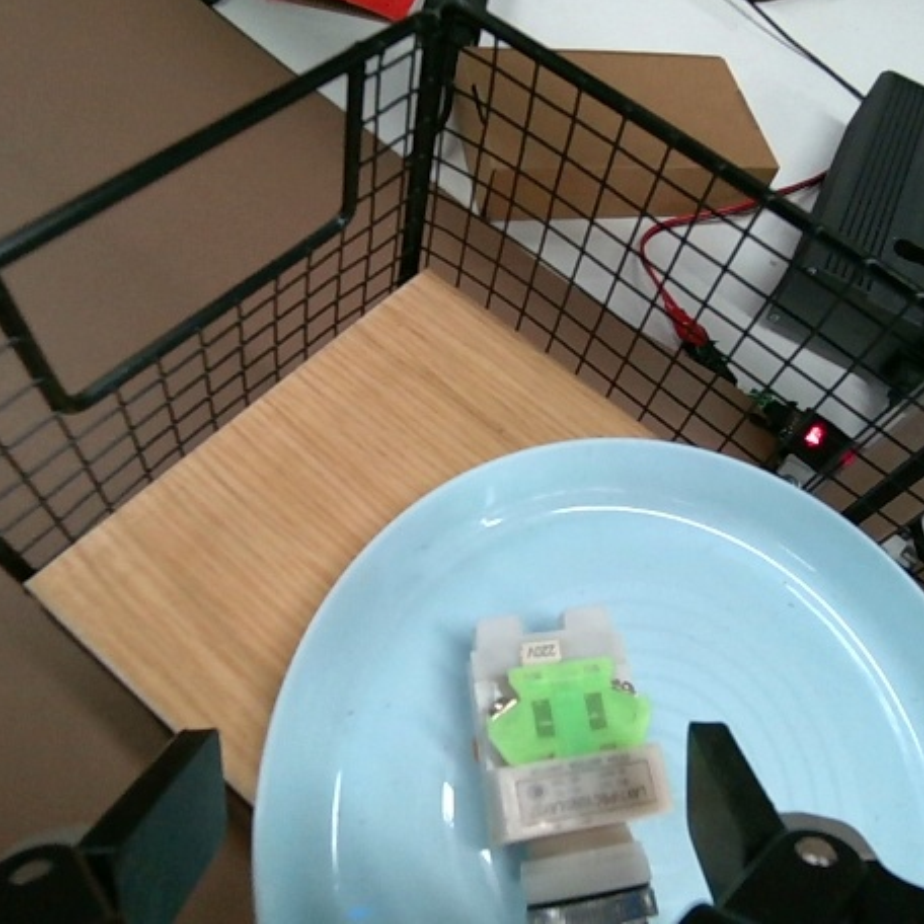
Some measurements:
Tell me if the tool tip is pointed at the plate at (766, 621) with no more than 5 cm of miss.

no

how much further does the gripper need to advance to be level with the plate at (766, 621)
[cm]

5.6 cm

